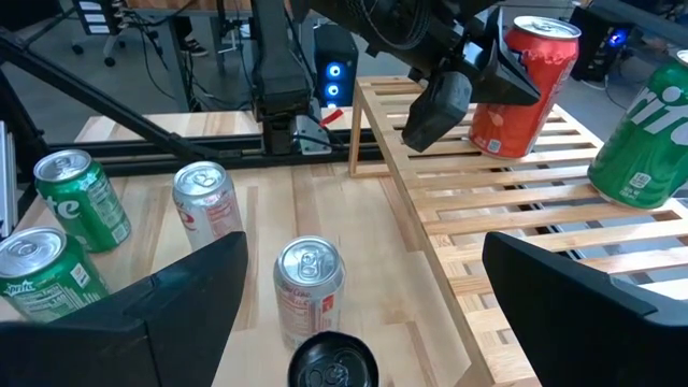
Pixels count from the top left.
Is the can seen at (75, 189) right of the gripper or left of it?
left
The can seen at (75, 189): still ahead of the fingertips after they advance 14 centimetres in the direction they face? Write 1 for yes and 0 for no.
1
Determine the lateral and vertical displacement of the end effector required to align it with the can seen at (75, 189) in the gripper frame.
29.8 centimetres left / 7.4 centimetres down
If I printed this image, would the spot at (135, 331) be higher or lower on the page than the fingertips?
lower
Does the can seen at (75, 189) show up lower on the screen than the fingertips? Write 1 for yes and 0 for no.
0
